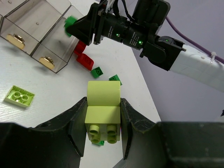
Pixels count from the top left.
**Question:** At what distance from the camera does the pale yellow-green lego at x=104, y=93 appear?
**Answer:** approx. 5.1in

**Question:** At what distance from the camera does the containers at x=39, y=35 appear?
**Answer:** approx. 15.6in

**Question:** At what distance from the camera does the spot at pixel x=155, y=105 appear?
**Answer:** approx. 31.5in

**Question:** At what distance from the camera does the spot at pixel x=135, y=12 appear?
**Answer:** approx. 11.8in

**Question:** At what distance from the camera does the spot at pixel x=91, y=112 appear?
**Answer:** approx. 4.9in

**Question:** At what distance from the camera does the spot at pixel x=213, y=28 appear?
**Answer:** approx. 23.3in

